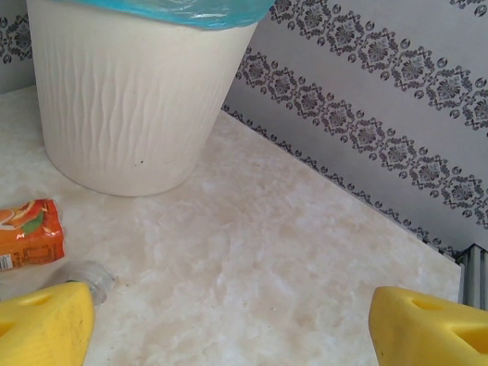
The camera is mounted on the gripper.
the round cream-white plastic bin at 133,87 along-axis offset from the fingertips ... 29.0 cm
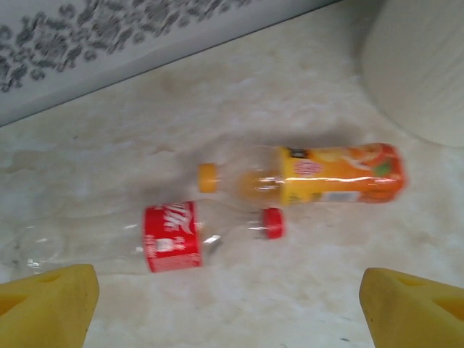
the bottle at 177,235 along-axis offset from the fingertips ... 12.3 cm
